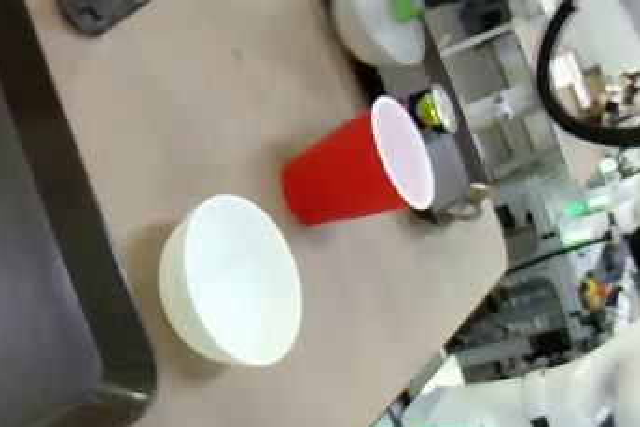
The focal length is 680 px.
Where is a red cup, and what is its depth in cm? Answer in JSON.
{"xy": [366, 168], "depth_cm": 52.3}
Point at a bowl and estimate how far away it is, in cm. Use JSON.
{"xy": [228, 284], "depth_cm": 43.0}
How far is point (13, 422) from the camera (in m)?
0.330
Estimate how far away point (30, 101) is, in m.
0.378
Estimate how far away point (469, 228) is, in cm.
96.8
